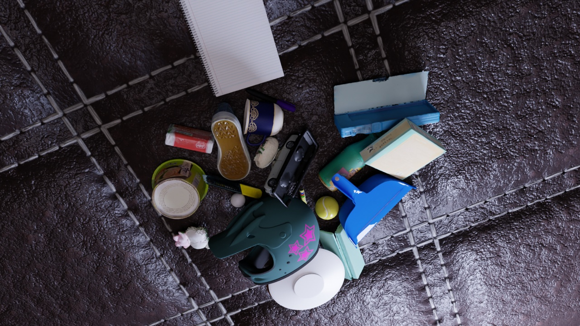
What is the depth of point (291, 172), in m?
1.013
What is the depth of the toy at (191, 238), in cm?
117.5
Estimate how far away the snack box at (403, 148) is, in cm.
105.1
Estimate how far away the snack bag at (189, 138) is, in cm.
102.3
